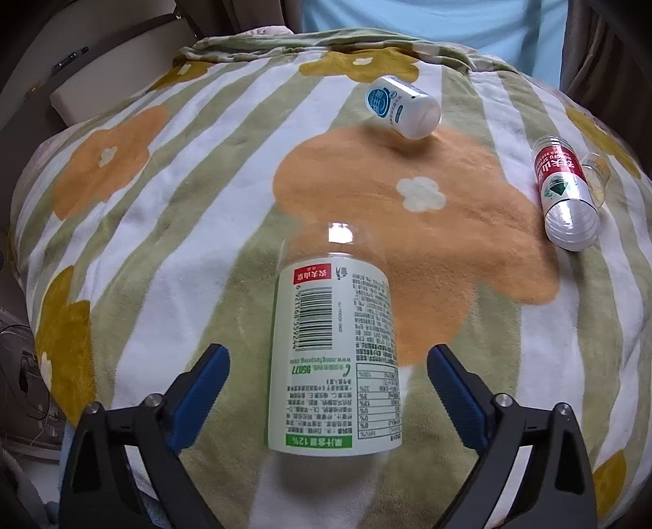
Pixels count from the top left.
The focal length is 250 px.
The photo places the striped floral blanket near (163,228) at a depth of 21.9 centimetres.
From the look of it, the blue emblem near (378,103) is 22.7 centimetres from the camera.
From where the picture was taken, pixel (187,454) is about 11.7 centimetres away.
Comparing the green-labelled cup near (332,358) with pixel (457,194), the nearer to the camera is the green-labelled cup near (332,358).
